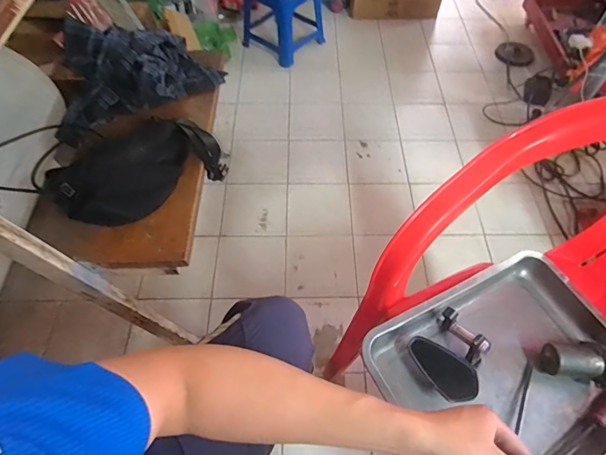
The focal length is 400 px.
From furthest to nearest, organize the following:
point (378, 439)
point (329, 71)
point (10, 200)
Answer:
point (329, 71), point (10, 200), point (378, 439)

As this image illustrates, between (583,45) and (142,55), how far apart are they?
116.6cm

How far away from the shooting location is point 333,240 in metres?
1.156

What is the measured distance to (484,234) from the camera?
3.833 ft

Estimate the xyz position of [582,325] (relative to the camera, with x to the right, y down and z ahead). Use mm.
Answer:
(472, 166, 657)

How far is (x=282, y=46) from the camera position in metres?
1.513

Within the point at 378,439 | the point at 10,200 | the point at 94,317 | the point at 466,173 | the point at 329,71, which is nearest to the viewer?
the point at 378,439

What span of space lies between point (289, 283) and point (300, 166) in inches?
16.48

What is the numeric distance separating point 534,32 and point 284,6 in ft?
3.496

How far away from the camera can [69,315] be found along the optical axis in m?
1.046

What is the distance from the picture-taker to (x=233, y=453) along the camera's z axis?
42.0 centimetres

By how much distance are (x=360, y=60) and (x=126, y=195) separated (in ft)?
4.003

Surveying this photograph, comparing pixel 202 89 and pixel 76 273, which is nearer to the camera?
pixel 76 273

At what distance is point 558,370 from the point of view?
0.567 metres

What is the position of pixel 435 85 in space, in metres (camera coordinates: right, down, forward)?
(0.506, -0.541, 1.498)

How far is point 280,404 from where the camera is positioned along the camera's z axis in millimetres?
367

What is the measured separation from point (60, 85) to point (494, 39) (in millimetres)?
1609

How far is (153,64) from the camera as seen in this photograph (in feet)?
2.708

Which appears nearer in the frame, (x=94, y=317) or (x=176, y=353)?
(x=176, y=353)

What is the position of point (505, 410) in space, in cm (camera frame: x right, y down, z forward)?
(29.1, 26.3, 56.1)

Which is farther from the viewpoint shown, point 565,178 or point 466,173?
point 565,178

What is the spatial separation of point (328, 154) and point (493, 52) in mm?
851

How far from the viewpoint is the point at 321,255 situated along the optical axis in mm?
1132
